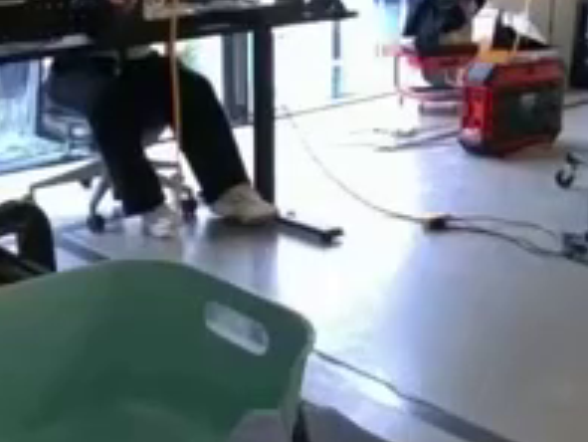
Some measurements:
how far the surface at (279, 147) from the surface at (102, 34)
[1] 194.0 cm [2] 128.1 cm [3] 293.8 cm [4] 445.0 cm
1
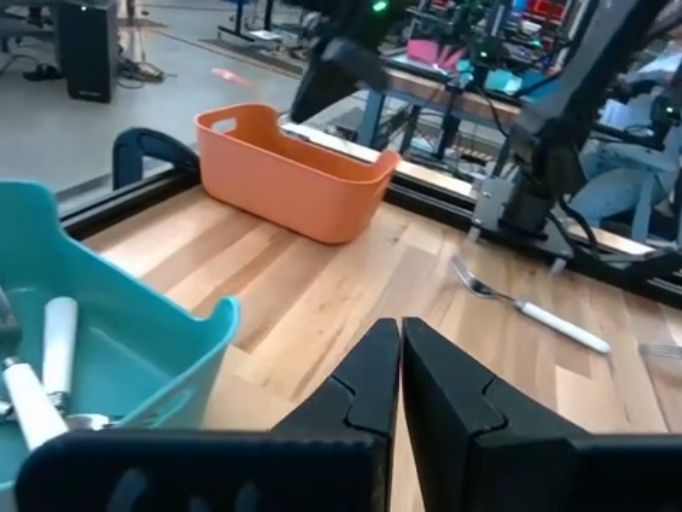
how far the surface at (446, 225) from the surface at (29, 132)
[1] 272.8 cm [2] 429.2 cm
1
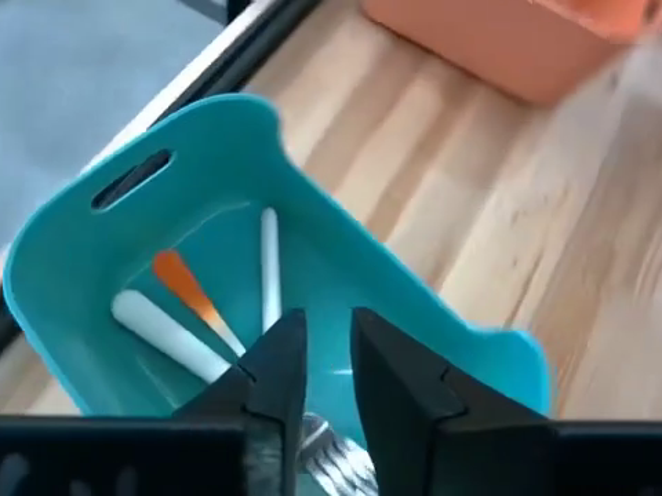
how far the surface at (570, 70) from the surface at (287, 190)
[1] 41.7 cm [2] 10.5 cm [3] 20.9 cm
3
